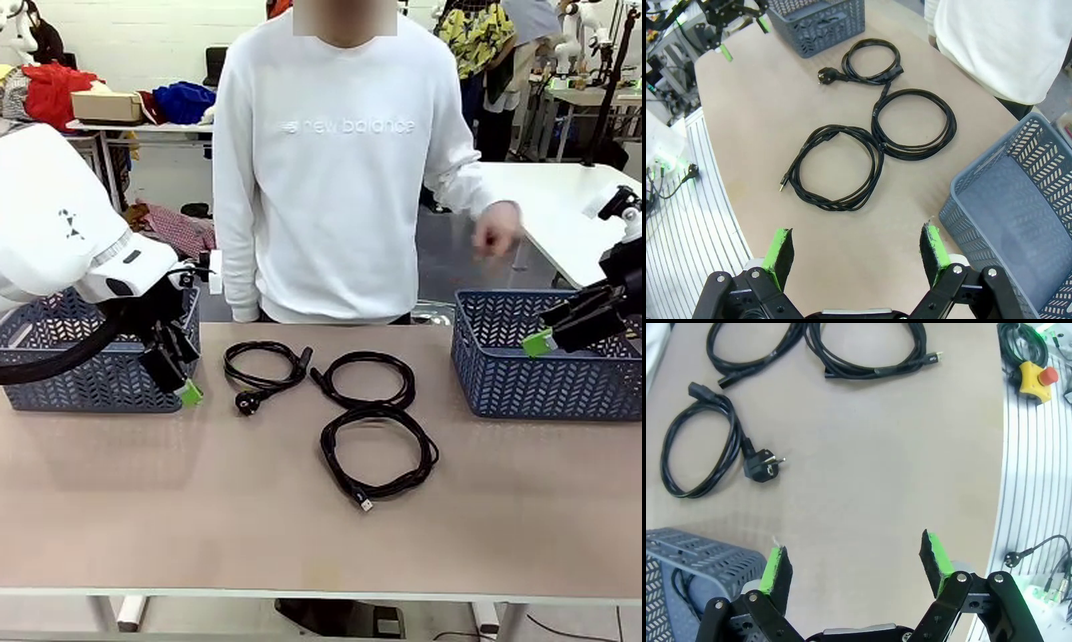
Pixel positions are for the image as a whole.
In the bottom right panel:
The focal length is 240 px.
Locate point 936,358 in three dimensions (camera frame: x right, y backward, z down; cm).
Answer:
(10.3, -28.3, -17.2)

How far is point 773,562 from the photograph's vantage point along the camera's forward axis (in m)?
0.119

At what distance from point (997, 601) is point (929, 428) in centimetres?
25.1

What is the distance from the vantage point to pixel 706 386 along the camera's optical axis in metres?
0.293

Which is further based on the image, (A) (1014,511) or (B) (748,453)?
(A) (1014,511)

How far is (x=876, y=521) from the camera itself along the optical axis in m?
0.297

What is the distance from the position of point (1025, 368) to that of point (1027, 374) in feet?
0.058

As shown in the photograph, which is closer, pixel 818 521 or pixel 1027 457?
pixel 818 521

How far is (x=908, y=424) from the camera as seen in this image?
0.978 feet

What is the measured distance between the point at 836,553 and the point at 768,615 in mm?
219

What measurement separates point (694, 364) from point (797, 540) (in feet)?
1.087

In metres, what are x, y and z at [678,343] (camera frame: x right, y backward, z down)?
(-0.328, -0.291, -0.258)

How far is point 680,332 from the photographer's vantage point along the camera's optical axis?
291 millimetres

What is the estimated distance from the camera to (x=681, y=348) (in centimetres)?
29.1

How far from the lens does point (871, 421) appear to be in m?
0.297

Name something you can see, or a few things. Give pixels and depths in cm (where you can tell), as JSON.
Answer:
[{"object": "dark cord", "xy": [677, 585]}, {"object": "small connector", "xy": [931, 359], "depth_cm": 28.2}, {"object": "chunky plug", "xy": [761, 466], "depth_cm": 26.4}, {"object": "yellow emergency-stop box", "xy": [1032, 376], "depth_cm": 39.1}]

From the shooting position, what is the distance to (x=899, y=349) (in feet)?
0.977

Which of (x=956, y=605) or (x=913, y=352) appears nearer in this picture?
(x=956, y=605)
